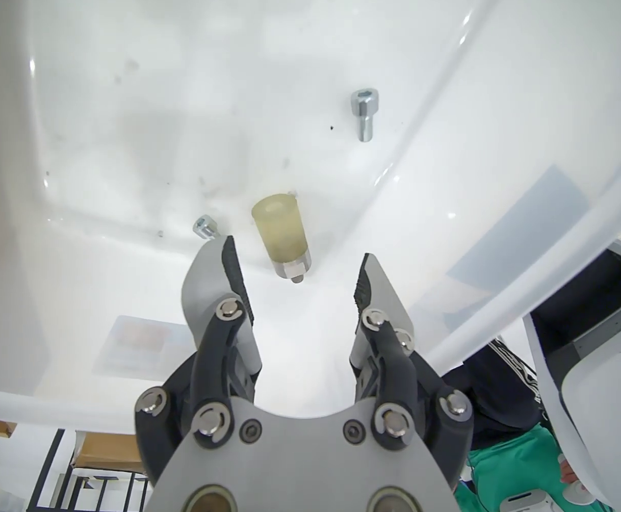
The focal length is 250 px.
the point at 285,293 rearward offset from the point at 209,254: 8.1 centimeters
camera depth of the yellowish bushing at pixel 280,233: 13.6 centimeters
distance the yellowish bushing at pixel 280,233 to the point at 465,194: 12.2 centimeters
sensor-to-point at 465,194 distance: 15.9 centimeters
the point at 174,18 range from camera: 8.9 centimeters
